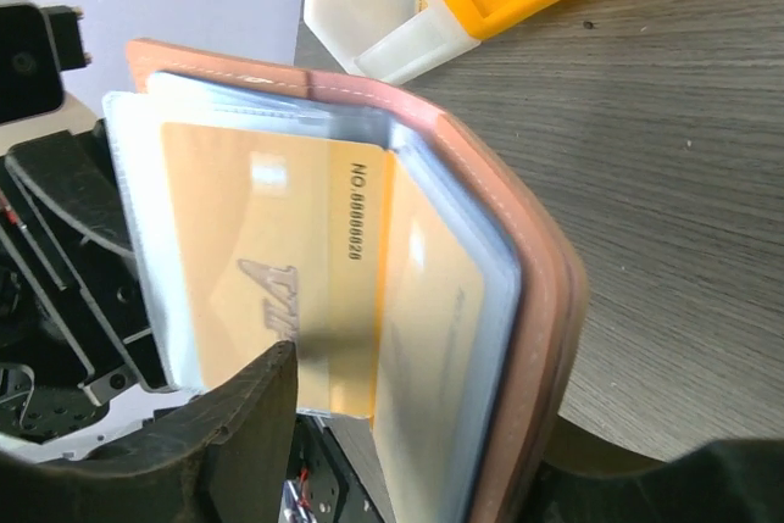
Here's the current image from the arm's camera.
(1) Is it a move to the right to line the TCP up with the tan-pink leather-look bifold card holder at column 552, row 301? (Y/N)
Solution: Y
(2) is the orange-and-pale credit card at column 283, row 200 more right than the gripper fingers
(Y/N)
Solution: N
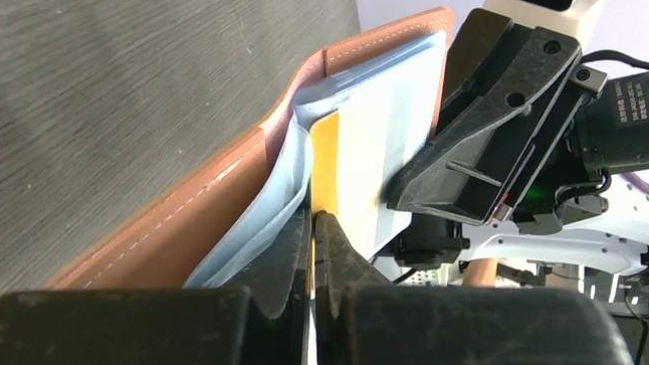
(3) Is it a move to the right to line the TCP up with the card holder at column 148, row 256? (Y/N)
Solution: N
